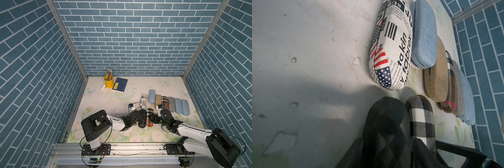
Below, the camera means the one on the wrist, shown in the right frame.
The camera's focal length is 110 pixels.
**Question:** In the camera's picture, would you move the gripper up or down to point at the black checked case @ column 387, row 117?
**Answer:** up

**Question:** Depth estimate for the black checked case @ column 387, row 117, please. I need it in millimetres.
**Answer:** 103

